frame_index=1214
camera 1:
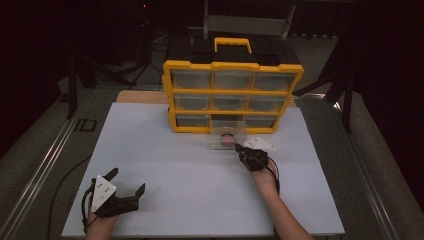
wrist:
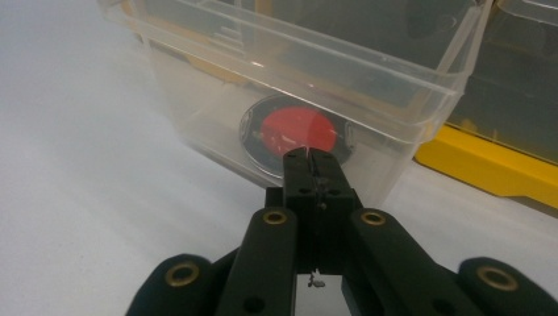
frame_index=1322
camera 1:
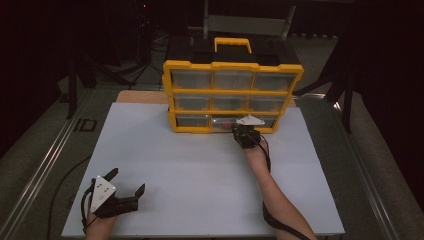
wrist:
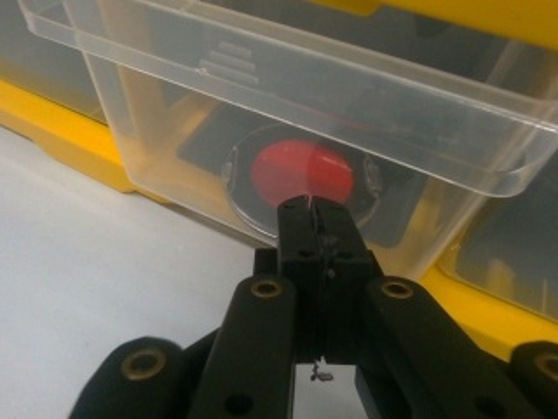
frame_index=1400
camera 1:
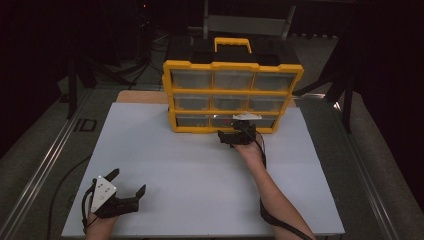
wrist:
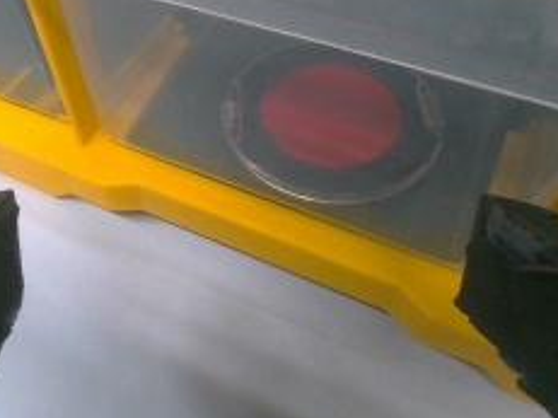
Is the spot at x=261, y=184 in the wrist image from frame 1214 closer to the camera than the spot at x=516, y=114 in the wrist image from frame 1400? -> No.
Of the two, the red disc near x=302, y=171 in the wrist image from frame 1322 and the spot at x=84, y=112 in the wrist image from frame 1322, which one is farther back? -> The spot at x=84, y=112 in the wrist image from frame 1322.
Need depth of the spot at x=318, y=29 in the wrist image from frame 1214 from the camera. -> 17.6 cm.
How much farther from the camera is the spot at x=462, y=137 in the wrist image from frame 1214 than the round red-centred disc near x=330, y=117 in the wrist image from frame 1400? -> 5.5 cm.
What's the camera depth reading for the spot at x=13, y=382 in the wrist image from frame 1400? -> 13.7 cm.
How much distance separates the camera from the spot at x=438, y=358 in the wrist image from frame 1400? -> 15.2 cm.
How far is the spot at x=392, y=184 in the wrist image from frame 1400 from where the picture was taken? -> 12.0 cm.
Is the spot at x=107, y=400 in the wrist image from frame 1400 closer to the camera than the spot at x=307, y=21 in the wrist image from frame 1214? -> Yes.
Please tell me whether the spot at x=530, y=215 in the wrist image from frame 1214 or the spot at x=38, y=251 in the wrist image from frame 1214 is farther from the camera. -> The spot at x=530, y=215 in the wrist image from frame 1214.
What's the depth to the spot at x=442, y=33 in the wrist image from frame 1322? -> 7.9 cm.
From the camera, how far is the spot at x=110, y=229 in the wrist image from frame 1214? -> 14.5 cm.
